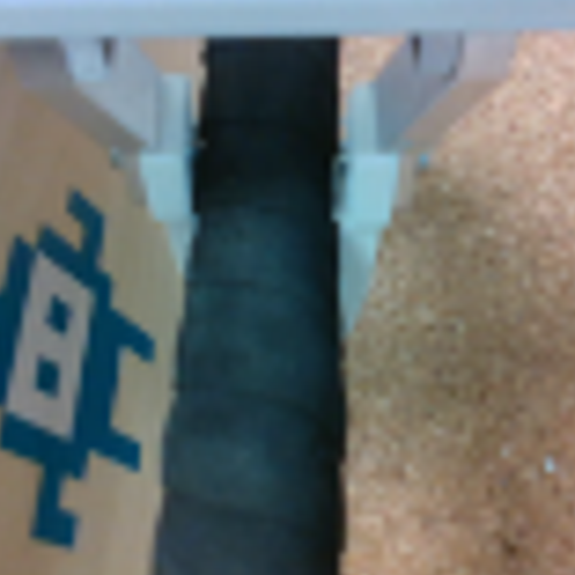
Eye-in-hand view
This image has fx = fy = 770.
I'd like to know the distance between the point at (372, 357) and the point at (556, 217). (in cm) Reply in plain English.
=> Approximately 8.5 centimeters.
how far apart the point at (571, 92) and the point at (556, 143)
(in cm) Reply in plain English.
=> Straight line: 2.4 centimeters.
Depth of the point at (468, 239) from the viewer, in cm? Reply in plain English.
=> 29.3 centimeters, roughly.
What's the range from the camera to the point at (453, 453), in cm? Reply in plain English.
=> The camera is 26.1 centimeters from the point at (453, 453).
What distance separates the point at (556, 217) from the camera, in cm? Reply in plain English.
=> About 28.4 centimeters from the camera.
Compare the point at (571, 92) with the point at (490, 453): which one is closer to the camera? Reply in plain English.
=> Looks like the point at (490, 453).
